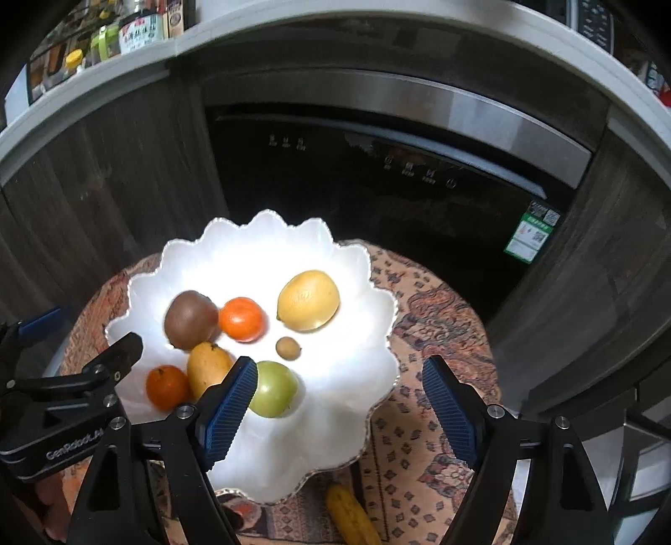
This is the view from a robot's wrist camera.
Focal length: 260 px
What distance separates the white scalloped plate located at (x=259, y=239) from the camera?

around 28.5 centimetres

What's the camera depth reading for point (x=382, y=417)?

around 21.4 centimetres

how far the white scalloped plate located at (x=259, y=239) from the lemon located at (x=308, y=300)

around 10.7 centimetres

Estimate how far the brown kiwi located at (x=191, y=320) lies from the small brown round fruit located at (x=288, y=347) in the physical scene.

around 10.0 centimetres

